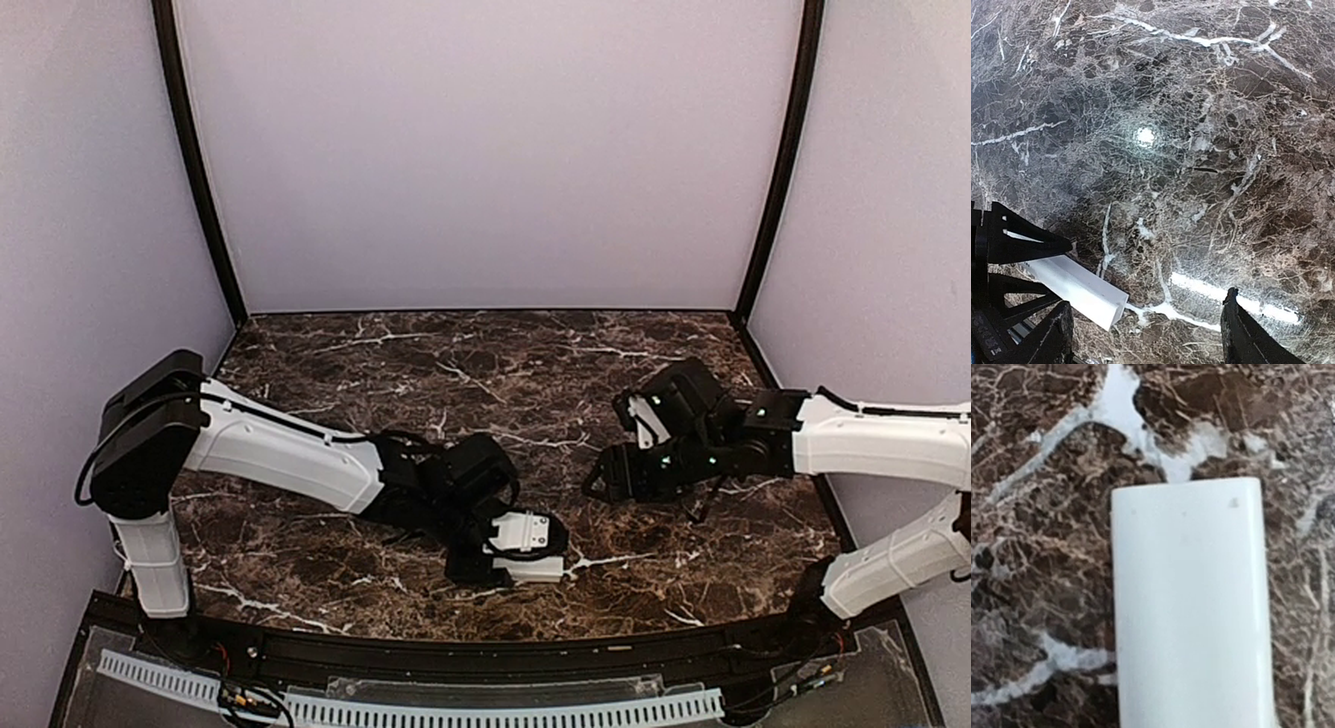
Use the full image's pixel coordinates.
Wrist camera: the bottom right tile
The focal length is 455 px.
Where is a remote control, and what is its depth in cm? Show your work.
Location: (1195, 669)
Edge pixels: (1119, 685), (1272, 677)
Size in pixels = √((1272 − 1119)² + (685 − 677)²) = 153 px
Physical size ≈ 2.7 cm
Depth = focal length × physical size ÷ size in pixels = 455 × 2.7 ÷ 153 = 8.0 cm
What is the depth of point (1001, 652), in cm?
11.1
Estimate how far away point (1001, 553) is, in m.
0.114
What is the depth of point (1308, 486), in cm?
10.5
